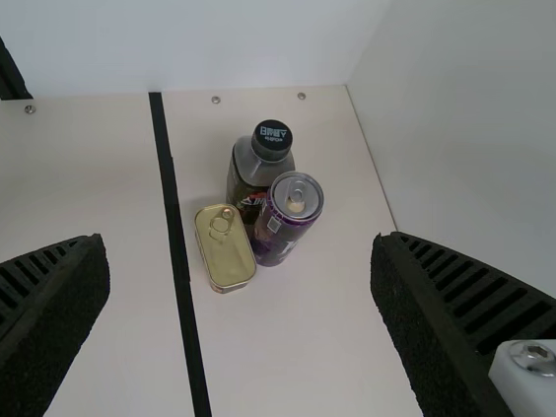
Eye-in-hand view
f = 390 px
Camera distance of the bottle located at (262, 161) (inches)? Number only.

15.7

Camera distance of point (198, 390) (inches)? Number only.

16.7

Camera distance of point (369, 166) (inches)? Number only.

24.0

